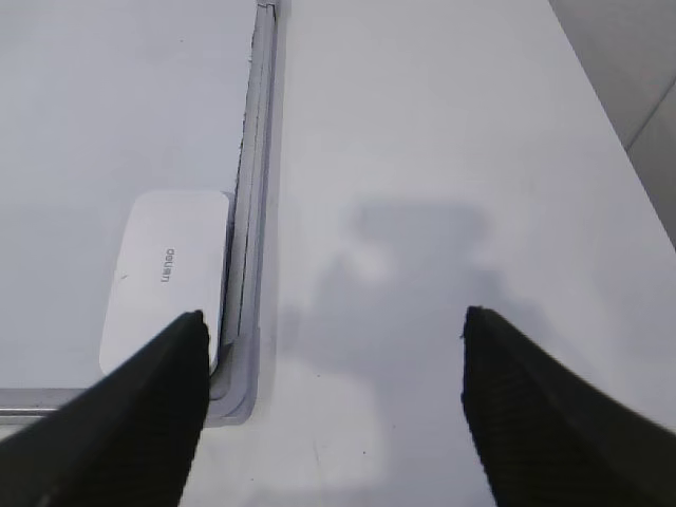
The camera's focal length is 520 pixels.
The blackboard at column 248, row 201 closer than 10 centimeters to the fingertips? Yes or no?
Answer: No.
What is the fingertip distance to the eraser at column 165, row 280? [centimeters]
Answer: Estimated at 21.4 centimeters.
